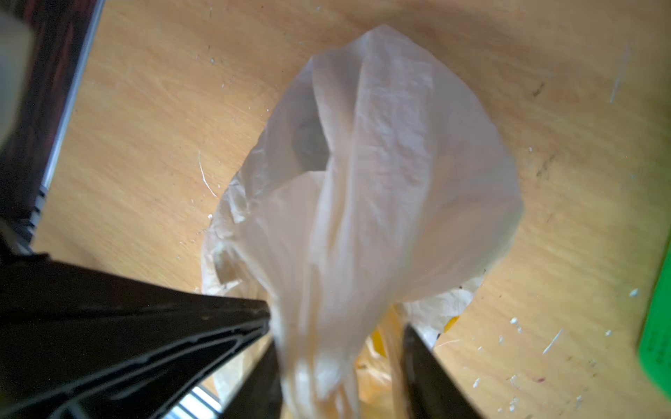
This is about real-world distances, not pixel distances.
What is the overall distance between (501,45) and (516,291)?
243mm

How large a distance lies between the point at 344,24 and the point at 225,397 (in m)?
0.349

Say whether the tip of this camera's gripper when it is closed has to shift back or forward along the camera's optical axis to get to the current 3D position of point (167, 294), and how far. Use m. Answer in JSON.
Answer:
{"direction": "back", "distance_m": 0.022}

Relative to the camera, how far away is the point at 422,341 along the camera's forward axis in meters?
0.083

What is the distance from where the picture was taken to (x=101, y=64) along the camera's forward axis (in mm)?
353

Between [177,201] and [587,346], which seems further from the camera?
[177,201]

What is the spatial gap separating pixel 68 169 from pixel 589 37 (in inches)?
27.58

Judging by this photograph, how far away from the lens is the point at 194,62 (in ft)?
1.047

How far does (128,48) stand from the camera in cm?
34.1

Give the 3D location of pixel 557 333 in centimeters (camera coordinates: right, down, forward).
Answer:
(22.8, 12.3, 24.7)

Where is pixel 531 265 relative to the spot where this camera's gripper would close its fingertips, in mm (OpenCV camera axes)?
(202, 7, 153)

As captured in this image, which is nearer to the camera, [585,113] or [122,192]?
[585,113]

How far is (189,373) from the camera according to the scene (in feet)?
0.284

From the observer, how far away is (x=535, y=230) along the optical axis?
24.6cm

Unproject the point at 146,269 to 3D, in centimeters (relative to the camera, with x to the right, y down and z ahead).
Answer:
(-29.1, 8.7, 35.3)

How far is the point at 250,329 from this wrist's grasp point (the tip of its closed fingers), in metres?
0.038

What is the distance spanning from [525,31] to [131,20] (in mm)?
506

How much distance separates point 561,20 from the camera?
234 mm

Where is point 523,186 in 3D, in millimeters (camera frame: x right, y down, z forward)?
(193, -21, 247)

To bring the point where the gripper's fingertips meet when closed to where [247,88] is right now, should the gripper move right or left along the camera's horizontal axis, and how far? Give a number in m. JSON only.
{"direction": "left", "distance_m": 0.120}

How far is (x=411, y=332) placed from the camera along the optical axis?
90mm

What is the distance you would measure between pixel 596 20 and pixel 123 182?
606mm

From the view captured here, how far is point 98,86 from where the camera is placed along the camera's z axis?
35.5 cm

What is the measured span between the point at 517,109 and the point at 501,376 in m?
0.271

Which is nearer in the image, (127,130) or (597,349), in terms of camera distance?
(597,349)
